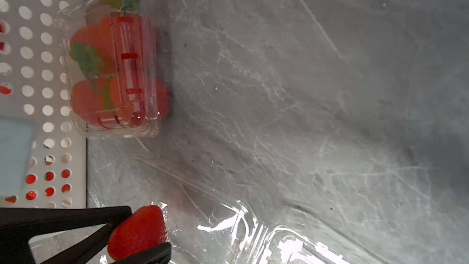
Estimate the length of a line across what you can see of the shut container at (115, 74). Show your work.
Actual size ~ 8.7 cm
Opposite edges: (65, 56), (169, 47)
Size in the image = sqrt((169 - 65)**2 + (56 - 47)**2) = 104 px
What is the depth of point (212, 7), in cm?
19.2
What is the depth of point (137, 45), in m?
0.184
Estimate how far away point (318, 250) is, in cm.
17.2
